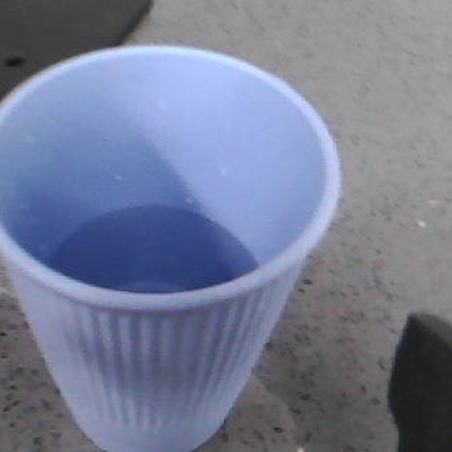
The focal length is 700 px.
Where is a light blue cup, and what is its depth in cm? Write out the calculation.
Location: (194, 135)
Edges: (96, 53), (248, 376)
Size in pixels = sqrt((248 - 96)^2 + (376 - 53)^2) = 357 px
Physical size: about 9.4 cm
Distance = focal length * physical size / size in pixels = 700 * 9.4 / 357 = 18.4 cm
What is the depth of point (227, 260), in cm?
21.6
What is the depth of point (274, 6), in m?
0.385
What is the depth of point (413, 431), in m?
0.110
